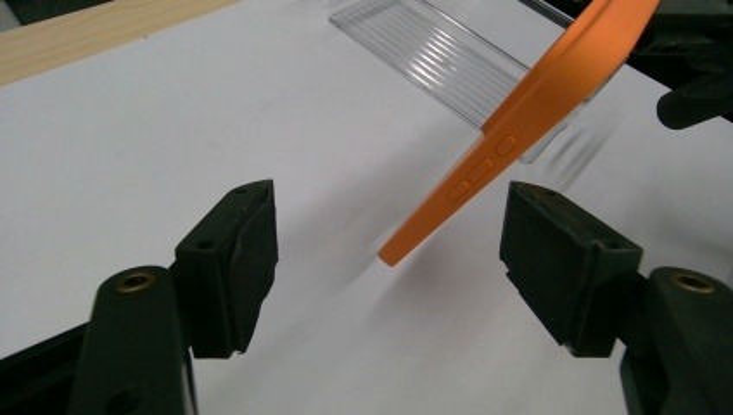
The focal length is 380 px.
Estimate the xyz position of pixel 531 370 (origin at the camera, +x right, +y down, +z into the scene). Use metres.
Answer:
(0.103, 0.102, 0.234)

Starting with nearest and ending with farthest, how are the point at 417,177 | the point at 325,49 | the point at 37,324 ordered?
1. the point at 37,324
2. the point at 417,177
3. the point at 325,49

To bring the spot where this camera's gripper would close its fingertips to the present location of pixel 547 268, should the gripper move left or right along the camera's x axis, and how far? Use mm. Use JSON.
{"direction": "right", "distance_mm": 32}

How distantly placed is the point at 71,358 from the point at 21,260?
0.222 meters

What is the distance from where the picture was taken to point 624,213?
31.5 cm

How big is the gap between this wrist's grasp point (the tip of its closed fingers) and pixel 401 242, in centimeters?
7.0

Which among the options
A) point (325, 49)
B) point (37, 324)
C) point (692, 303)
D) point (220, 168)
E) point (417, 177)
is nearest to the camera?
point (692, 303)

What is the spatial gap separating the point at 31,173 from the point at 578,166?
1.393ft

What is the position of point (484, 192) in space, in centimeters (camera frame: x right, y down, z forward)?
(9.5, -1.2, 30.3)

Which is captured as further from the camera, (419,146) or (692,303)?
(419,146)

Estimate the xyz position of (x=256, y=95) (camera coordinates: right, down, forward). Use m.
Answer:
(-0.094, -0.096, 0.320)

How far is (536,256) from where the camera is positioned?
3.54 inches

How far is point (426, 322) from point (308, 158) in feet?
0.491

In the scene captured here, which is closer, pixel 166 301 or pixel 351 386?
pixel 166 301

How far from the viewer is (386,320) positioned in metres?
0.236

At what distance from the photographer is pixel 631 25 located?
9.3 cm

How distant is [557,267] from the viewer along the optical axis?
3.24 inches

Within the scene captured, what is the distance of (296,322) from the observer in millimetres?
227

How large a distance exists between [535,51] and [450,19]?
0.101 metres

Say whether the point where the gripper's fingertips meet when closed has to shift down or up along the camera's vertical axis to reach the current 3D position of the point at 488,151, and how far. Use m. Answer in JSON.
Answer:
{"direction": "up", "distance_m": 0.019}

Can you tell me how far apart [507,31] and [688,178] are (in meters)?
0.238

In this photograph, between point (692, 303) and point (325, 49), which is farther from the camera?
point (325, 49)

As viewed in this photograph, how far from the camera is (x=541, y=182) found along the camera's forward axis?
319mm

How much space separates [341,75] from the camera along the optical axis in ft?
1.148

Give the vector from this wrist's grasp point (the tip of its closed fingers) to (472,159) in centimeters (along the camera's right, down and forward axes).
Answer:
(2.6, -1.8, 1.4)

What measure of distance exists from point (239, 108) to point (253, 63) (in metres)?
0.058

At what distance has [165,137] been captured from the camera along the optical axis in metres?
0.283
